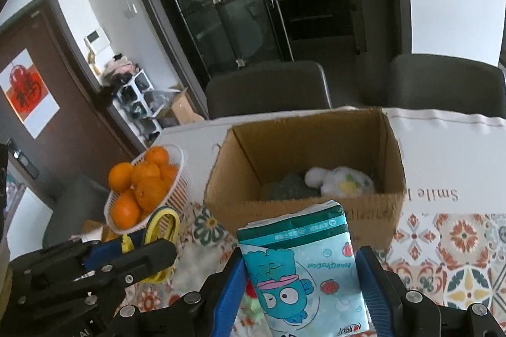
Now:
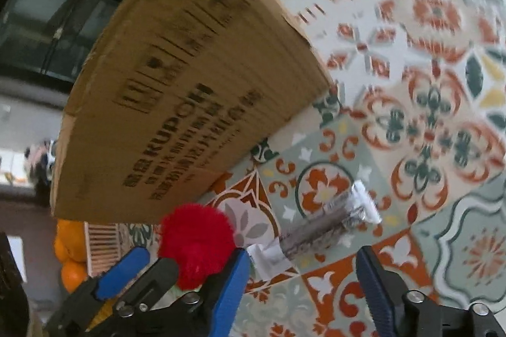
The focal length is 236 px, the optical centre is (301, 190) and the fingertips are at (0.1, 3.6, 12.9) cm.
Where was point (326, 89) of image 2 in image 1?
[384, 247]
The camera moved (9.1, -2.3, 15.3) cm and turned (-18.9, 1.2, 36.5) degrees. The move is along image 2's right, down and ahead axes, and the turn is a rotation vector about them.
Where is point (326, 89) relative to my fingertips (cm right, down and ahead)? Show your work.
Match in image 1: (384, 247)
Lens distortion: too large to triangulate
Depth ≈ 18.0 cm
Right of the camera ≈ 2.0 cm
Down from the camera ≈ -8.3 cm
Offset = (right, down, depth) - fingertips = (2.0, -8.3, 18.0) - (0.1, 3.6, 12.9) = (1.9, -11.9, 5.1) cm
Would the fingertips close on that exact spot? no
